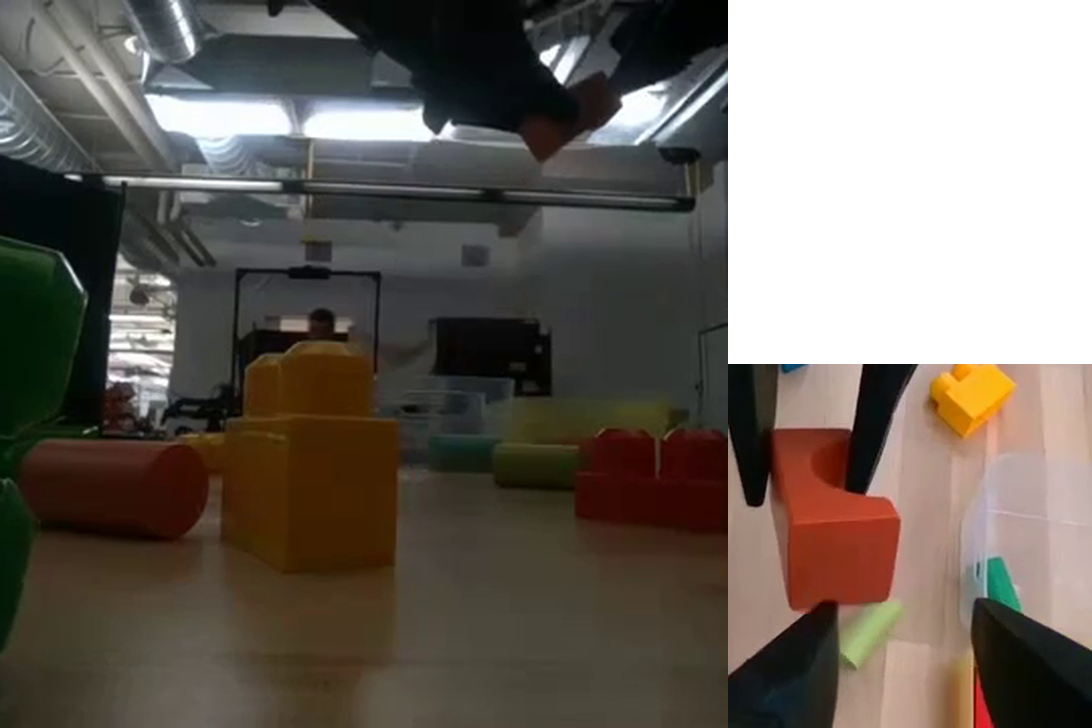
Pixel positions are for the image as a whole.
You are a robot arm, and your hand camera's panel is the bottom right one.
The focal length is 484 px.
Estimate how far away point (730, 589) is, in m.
0.39
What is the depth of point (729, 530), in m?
0.41
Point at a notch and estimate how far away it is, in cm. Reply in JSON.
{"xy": [787, 460], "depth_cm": 14.8}
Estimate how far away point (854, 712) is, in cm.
36.6
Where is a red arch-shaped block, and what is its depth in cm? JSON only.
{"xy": [832, 534], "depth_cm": 12.4}
